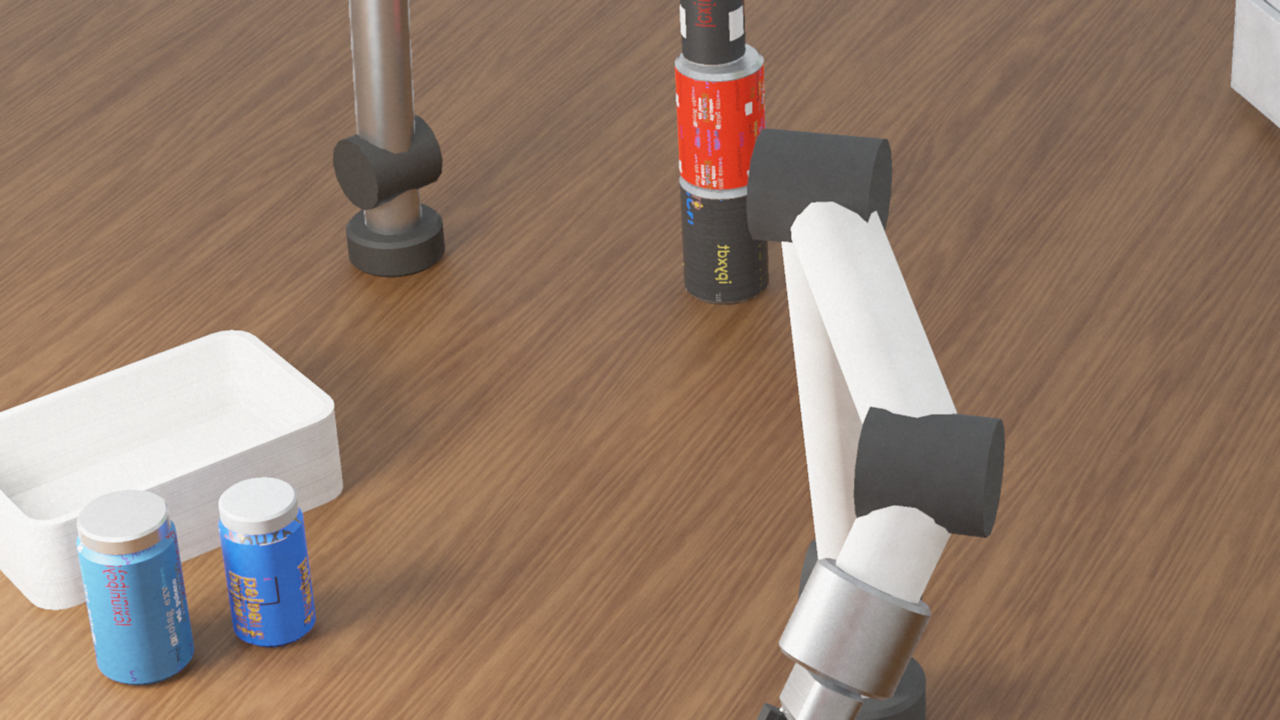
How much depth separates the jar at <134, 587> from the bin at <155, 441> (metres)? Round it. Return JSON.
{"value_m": 0.3}
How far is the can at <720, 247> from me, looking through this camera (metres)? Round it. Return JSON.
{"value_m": 2.6}
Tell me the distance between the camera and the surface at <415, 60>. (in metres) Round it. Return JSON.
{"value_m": 3.0}
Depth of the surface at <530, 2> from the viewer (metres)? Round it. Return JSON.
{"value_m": 3.1}
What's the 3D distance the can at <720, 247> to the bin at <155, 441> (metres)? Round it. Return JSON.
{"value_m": 0.5}
